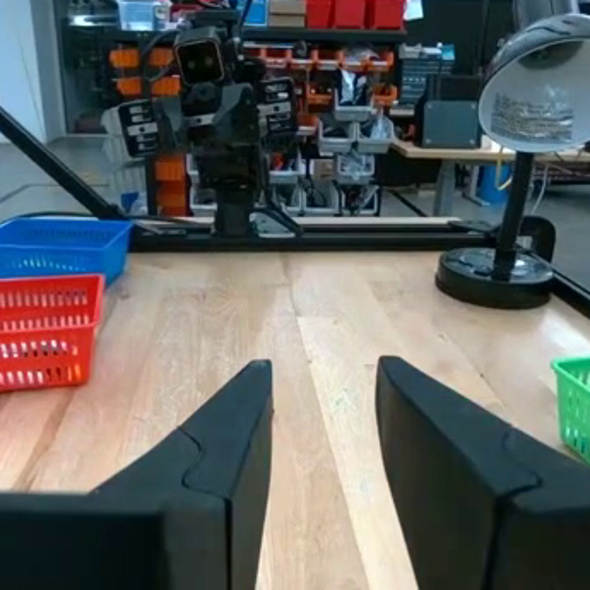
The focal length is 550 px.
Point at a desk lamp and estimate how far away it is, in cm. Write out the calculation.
Location: (561, 93)
Endpoints: (480, 305), (589, 16)
Apparent span = sqrt((589 - 480)^2 + (305 - 16)^2) = 309 px
True span: about 28.7 cm
Distance = focal length * true span / apparent span = 550 * 28.7 / 309 = 51.1 cm
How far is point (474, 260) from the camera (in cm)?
64.5
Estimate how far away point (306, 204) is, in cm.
241.1
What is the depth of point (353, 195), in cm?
238.8
